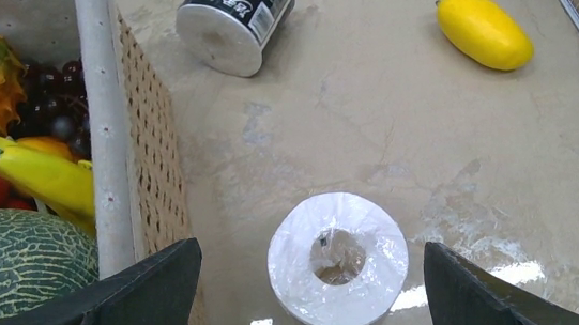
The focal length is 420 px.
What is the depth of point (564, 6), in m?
0.526
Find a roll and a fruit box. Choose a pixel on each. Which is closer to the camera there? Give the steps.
Roll: at (337, 257), depth: about 29.2 cm
Fruit box: at (51, 5), depth: about 34.7 cm
Depths: 29.2 < 34.7
Answer: roll
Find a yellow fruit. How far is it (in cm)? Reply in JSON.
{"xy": [474, 24], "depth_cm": 45.5}
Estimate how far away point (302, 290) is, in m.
0.281
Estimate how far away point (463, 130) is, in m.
0.454
